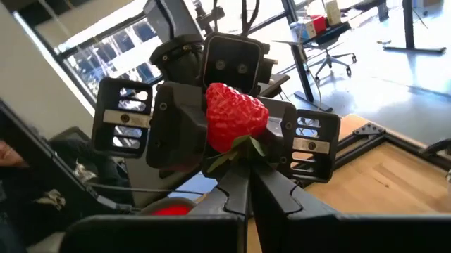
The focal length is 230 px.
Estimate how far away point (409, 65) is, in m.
2.46
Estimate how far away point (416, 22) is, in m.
3.20
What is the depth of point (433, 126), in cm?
166.4
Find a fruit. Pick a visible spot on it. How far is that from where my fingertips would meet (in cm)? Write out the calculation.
Where the fingertips would meet: at (251, 165), depth: about 10.9 cm
Fruit: at (237, 112), depth: about 10.7 cm
Forward = object depth - fingertip depth = 10.7 - 10.9 = -0.2 cm
Right of the fingertips: about -0.7 cm
Down from the fingertips: about -2.5 cm
Distance = sqrt(forward^2 + right^2 + down^2) = sqrt((-0.2)^2 + (-0.7)^2 + (-2.5)^2) = 2.6 cm
